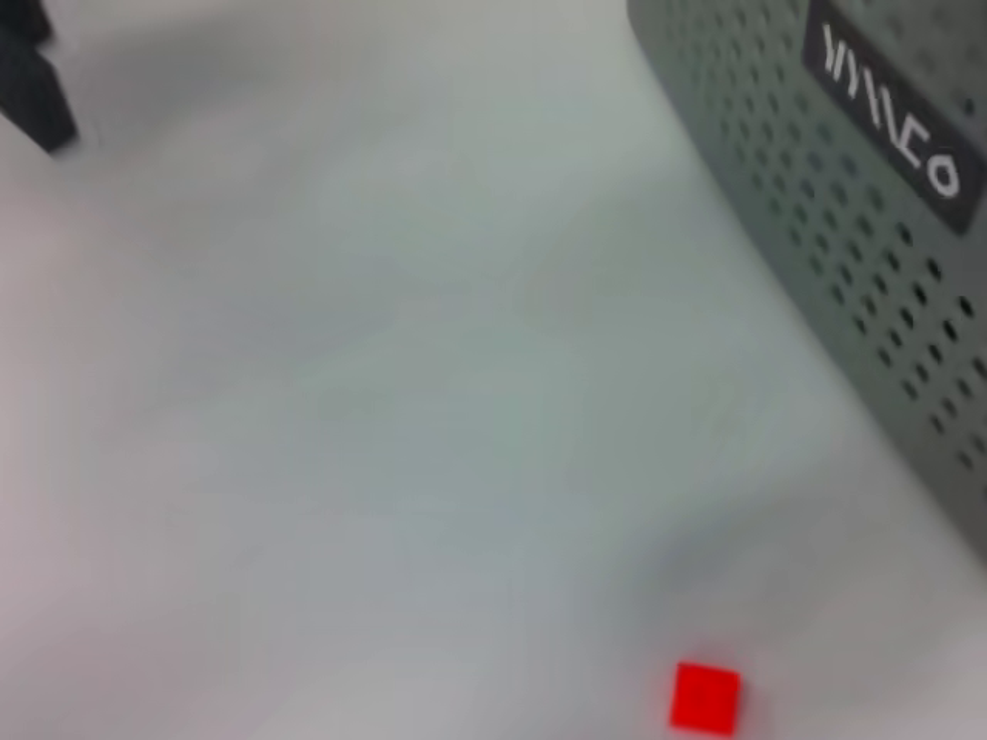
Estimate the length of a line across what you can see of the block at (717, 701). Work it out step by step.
True size ~ 1.9 cm
Opposite edges: (672, 696), (743, 705)
Apparent size = sqrt((743 - 672)**2 + (705 - 696)**2) = 72 px
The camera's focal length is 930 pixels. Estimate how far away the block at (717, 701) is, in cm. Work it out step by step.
Distance from the camera = focal length * true size / apparent size = 930 * 1.9 / 72 = 24.5 cm
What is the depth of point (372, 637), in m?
0.268
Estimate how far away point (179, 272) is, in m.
0.334
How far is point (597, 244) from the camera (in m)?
0.313
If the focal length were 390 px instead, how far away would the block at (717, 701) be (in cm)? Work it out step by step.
Distance from the camera = focal length * true size / apparent size = 390 * 1.9 / 72 = 10.3 cm
